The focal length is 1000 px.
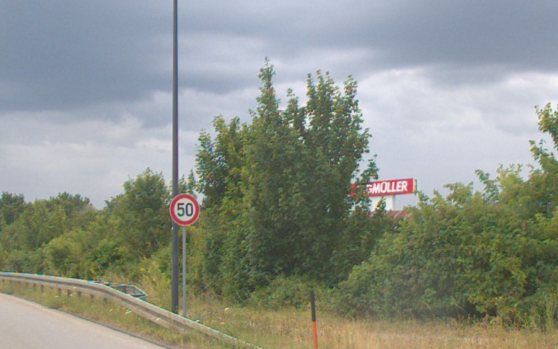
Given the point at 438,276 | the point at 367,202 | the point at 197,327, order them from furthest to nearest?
the point at 367,202
the point at 438,276
the point at 197,327

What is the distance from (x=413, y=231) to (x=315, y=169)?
723 centimetres

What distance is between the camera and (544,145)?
68.1 feet

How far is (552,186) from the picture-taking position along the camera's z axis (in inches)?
779

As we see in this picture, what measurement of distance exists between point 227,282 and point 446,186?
1078 cm

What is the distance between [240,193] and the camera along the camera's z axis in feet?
105

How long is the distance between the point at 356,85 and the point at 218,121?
828cm

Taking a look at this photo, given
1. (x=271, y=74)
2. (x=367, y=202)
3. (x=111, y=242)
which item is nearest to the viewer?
(x=367, y=202)

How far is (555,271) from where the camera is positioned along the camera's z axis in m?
18.9

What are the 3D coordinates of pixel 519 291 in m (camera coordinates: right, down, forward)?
(4.63, 2.14, 19.03)

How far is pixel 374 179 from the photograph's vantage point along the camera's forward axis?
26312 mm

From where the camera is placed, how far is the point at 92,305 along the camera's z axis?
997 inches

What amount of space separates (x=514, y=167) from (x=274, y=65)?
8394 millimetres

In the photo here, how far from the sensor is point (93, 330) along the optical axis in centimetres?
1975

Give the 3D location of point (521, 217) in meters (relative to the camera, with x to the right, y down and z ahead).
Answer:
(4.74, 0.81, 19.44)

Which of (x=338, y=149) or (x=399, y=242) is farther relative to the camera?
(x=338, y=149)

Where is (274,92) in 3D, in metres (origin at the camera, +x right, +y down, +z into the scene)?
(-0.14, -2.14, 27.77)

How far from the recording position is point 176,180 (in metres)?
42.8

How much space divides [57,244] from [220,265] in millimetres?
26677

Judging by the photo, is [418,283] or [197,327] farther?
[418,283]

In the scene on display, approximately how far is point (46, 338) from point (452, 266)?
7976 mm

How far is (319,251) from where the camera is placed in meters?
25.8

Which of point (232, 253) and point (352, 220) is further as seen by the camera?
point (232, 253)
